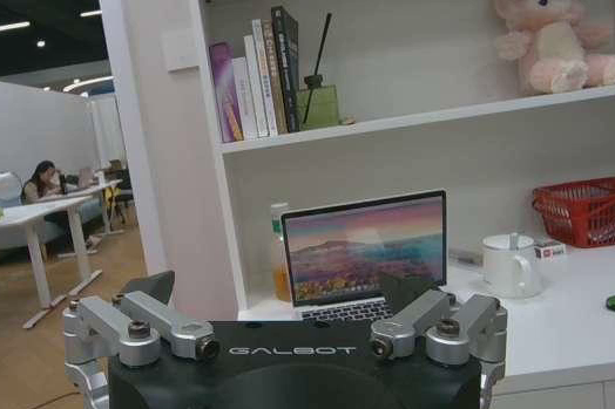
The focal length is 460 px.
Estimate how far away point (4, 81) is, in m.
5.882
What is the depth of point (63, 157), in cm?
603.6
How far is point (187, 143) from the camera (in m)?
1.157
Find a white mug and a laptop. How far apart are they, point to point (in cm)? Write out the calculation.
White mug: pixel (512, 274), depth ≈ 80.3 cm
Laptop: pixel (342, 245), depth ≈ 84.5 cm
Offset across the image ≈ 29.5 cm
Depth offset = 84.5 - 80.3 = 4.2 cm
Straight-line distance = √(offset across the image² + depth offset²) = √(29.5² + 4.2²) = 29.8 cm
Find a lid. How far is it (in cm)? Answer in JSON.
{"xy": [512, 242], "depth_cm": 79.4}
